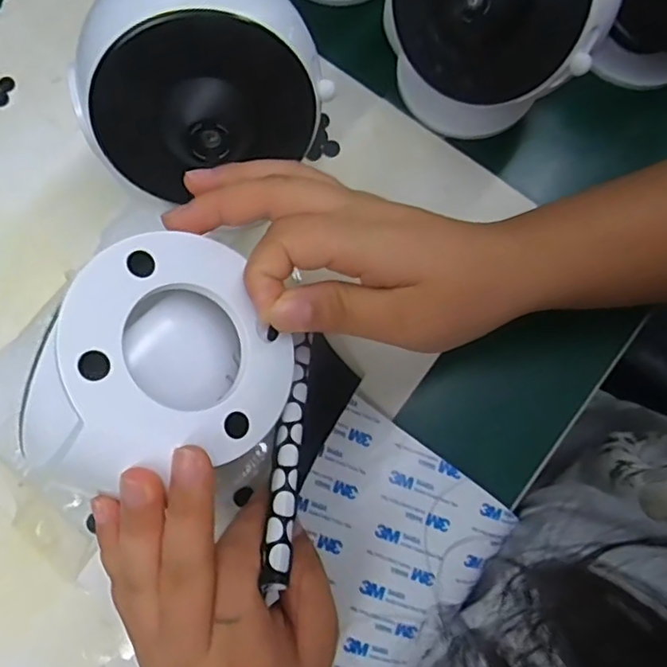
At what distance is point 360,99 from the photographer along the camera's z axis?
351 mm

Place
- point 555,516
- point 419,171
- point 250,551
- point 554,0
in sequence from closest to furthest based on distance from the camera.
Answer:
point 250,551, point 554,0, point 555,516, point 419,171

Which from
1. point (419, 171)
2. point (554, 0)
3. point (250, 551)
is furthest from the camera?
point (419, 171)

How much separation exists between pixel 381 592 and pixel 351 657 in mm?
33

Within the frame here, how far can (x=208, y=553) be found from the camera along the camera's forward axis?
0.19 meters

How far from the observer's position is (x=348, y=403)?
305mm

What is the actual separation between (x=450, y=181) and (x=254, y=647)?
265mm

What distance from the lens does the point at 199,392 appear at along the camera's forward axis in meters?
0.22

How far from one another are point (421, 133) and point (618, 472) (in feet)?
0.71

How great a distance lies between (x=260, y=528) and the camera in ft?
0.70

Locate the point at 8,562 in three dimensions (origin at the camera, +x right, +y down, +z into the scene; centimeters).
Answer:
(-16.8, 11.9, 29.9)

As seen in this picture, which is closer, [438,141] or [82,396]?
[82,396]

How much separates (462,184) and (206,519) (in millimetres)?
244

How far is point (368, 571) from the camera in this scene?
0.950ft

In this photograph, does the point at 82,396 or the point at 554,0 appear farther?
the point at 554,0

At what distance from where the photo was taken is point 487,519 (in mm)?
303

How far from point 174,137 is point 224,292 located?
0.268 feet

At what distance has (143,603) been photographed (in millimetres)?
196

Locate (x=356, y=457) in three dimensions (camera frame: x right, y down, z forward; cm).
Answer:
(1.2, 6.5, 30.2)

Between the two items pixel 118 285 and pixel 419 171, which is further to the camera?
pixel 419 171

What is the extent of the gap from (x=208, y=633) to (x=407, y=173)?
0.859ft

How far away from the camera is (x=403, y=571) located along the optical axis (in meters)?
0.29

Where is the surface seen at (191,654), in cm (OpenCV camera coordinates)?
(-4.8, 10.9, 19.5)
